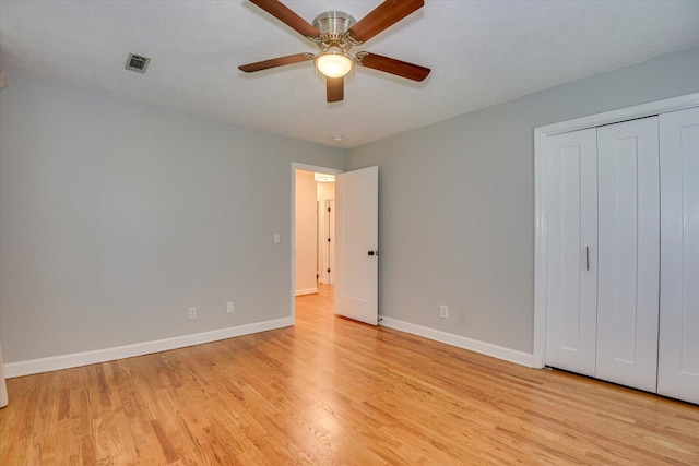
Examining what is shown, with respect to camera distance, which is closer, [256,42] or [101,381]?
[256,42]

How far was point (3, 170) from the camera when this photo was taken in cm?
269

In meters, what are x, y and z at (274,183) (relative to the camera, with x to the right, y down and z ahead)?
(-0.96, -0.63, 4.22)

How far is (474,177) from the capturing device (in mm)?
3465

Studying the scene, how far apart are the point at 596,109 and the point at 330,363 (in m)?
3.14

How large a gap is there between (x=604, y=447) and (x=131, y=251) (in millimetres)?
3967

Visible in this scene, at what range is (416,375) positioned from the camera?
9.27ft

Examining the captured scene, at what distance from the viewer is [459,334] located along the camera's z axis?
3.55m

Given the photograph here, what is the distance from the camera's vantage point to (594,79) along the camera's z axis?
2.68m

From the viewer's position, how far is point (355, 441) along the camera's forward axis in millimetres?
1931

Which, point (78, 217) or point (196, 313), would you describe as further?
point (196, 313)

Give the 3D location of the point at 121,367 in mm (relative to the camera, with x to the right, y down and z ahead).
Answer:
(-2045, 1207, 2965)

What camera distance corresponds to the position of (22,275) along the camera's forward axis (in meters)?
2.74

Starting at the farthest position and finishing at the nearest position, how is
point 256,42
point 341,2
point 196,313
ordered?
point 196,313 → point 256,42 → point 341,2

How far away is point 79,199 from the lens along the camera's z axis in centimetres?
299

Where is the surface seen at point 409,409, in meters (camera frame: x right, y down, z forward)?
(0.41, 1.22, 2.28)

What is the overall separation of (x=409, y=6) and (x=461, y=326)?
303cm

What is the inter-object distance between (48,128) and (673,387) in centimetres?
536

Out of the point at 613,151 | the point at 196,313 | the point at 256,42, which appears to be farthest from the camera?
the point at 196,313

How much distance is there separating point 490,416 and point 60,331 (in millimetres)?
3563

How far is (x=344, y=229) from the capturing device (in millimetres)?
4770

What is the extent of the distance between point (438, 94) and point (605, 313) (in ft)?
7.66

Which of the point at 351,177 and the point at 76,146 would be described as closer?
the point at 76,146
